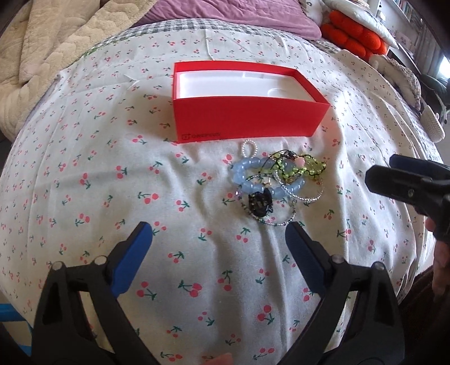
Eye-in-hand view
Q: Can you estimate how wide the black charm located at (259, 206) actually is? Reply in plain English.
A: My estimate is 2.2 cm.
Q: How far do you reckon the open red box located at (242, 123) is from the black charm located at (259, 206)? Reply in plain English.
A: I'd say 8.7 cm.
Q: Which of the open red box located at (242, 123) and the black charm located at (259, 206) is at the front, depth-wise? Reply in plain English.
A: The black charm is nearer the lens.
